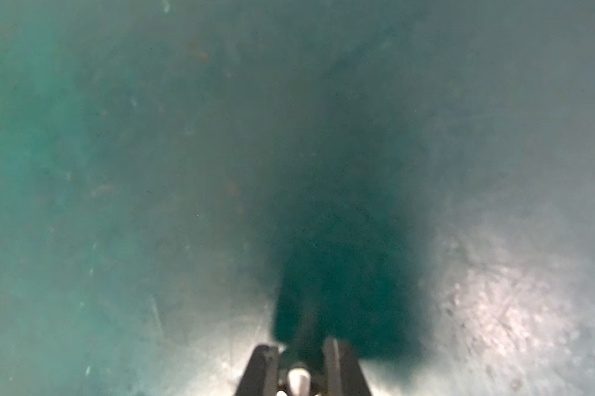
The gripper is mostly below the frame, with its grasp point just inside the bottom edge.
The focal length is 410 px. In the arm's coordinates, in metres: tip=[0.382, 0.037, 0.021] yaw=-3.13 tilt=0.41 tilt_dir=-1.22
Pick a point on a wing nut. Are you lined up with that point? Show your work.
Wing nut: pixel (298, 393)
Going straight down, the gripper lands at: (294, 383)
Offset right in the image ≈ 0.002 m
Offset up in the image ≈ 0.000 m
Image right, in the arm's axes = (cos(yaw), sin(yaw)) = (cos(-3.13), sin(-3.13)) = (-1.000, -0.012)
Image up, in the arm's axes = (-sin(yaw), cos(yaw)) = (0.012, -1.000)
Move = offset right × image right + offset up × image up = 0.002 × (-1.000, -0.012) + 0.000 × (0.012, -1.000) = (-0.002, 0.000) m
Goal = tip + move = (0.382, 0.037) + (-0.002, 0.000) = (0.380, 0.037) m
Distance to move = √((-0.002)² + 0.000²) = 0.002 m
Lined up (within 0.02 m)? 0.002 < 0.02, so yes
